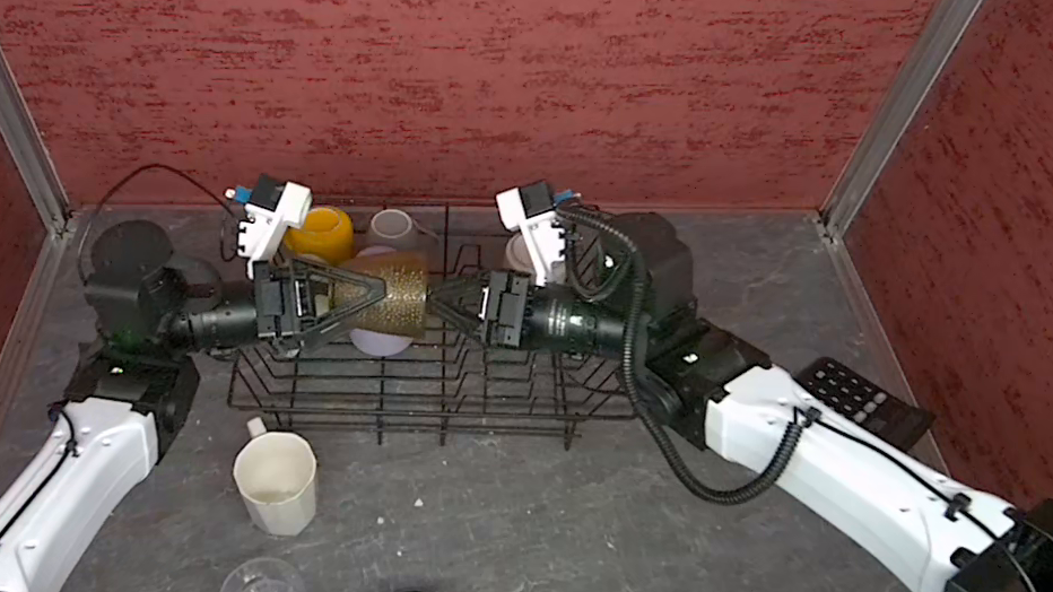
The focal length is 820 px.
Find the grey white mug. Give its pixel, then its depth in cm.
(394, 224), 105.1 cm
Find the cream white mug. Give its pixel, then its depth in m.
(275, 472), 0.902 m
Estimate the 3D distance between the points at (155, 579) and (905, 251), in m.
1.06
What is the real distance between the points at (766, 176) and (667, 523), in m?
0.58
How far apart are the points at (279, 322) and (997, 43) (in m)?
0.91
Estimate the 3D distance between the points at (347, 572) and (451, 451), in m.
0.19
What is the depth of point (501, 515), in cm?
93.5
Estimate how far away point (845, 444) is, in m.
0.52
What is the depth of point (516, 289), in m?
0.67
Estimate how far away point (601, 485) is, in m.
0.96
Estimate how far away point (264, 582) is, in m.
0.83
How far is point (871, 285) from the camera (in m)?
1.22
